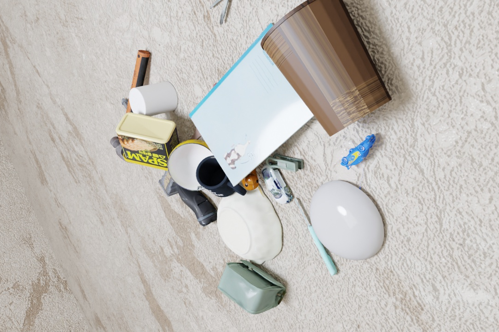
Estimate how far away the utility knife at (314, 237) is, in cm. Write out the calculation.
Edges: (296, 197), (335, 274)
Actual size across the view ~ 16.5 cm
Size in pixels = sqrt((335 - 296)**2 + (274 - 197)**2) = 86 px
Focal length ~ 420 px
Distance = focal length * actual size / size in pixels = 420 * 16.5 / 86 = 80.6 cm
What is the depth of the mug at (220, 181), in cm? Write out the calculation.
Edges: (206, 157), (243, 195)
Actual size across the view ~ 11.0 cm
Size in pixels = sqrt((243 - 206)**2 + (195 - 157)**2) = 53 px
Distance = focal length * actual size / size in pixels = 420 * 11.0 / 53 = 87.2 cm
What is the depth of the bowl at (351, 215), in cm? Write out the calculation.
Edges: (347, 181), (347, 258)
Actual size across the view ~ 13.4 cm
Size in pixels = 258 - 181 = 77 px
Distance = focal length * actual size / size in pixels = 420 * 13.4 / 77 = 73.1 cm
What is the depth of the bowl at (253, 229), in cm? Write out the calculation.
Edges: (258, 186), (258, 264)
Actual size across the view ~ 17.2 cm
Size in pixels = 264 - 186 = 78 px
Distance = focal length * actual size / size in pixels = 420 * 17.2 / 78 = 92.6 cm
